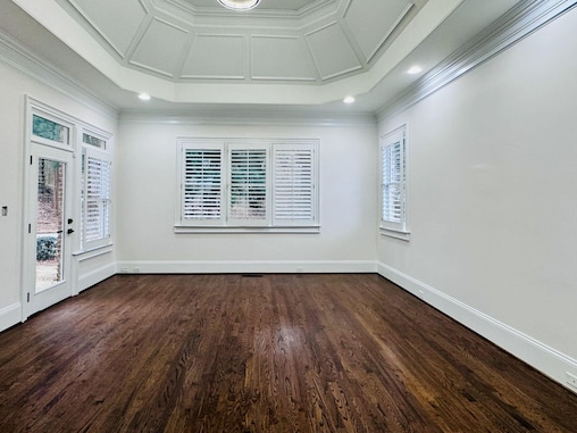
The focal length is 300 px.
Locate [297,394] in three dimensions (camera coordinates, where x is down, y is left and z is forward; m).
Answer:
(1.21, -0.05, 2.17)

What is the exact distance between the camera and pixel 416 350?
2.88m

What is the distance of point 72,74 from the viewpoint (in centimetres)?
356

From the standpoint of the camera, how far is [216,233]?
17.8ft

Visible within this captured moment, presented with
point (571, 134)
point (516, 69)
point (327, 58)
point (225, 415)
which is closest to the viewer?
point (225, 415)

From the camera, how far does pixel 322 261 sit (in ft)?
18.4

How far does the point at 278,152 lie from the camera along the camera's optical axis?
17.9ft

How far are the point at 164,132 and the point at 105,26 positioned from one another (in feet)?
6.82

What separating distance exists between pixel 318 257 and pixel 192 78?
3.70m

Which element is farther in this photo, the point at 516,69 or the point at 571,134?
the point at 516,69

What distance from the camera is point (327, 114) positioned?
5382mm

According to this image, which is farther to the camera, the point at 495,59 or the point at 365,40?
the point at 365,40

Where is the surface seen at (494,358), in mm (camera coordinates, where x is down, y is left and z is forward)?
(1188, -1731, 2792)

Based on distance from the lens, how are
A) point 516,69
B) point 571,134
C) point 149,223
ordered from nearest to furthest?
1. point 571,134
2. point 516,69
3. point 149,223

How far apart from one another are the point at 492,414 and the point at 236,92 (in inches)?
184

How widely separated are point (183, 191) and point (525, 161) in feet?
15.3

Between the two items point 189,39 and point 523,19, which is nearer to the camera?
point 523,19

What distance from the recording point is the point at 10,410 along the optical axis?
73.7 inches

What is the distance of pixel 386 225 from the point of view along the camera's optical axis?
17.4 feet

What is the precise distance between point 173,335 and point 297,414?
1.57 metres

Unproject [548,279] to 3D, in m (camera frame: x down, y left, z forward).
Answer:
(0.47, -2.00, 2.55)

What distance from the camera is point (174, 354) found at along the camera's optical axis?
2.66m

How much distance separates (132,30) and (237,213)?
123 inches
